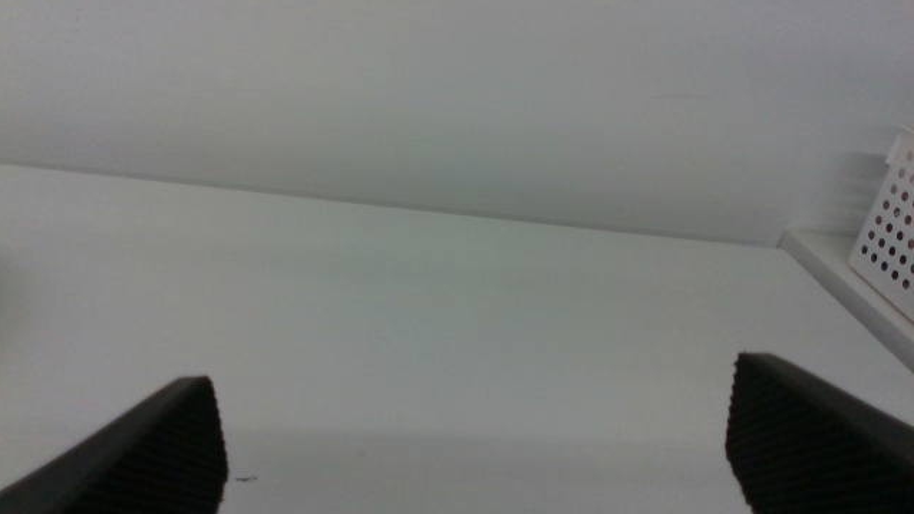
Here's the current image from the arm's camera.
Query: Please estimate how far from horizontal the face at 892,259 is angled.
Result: 88°
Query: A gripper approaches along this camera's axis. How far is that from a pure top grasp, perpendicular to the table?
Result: 62°
